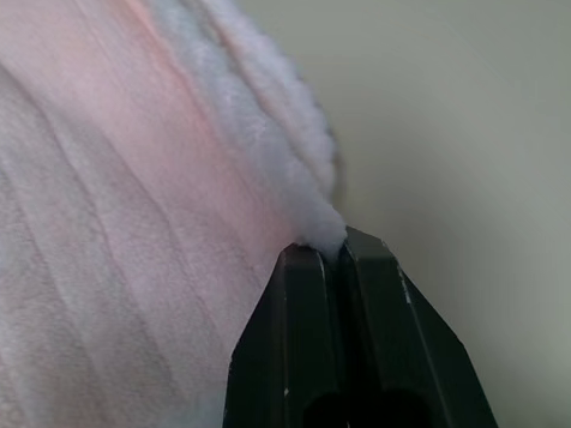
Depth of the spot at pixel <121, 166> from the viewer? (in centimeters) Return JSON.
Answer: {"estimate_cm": 10.7}
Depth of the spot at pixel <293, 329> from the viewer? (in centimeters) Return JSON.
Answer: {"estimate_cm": 6.4}
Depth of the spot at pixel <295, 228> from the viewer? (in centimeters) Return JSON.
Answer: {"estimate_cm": 8.4}
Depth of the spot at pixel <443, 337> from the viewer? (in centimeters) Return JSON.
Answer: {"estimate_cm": 6.5}
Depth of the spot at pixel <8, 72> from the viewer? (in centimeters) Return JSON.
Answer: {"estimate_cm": 11.7}
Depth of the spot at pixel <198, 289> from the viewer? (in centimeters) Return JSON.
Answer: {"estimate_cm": 9.5}
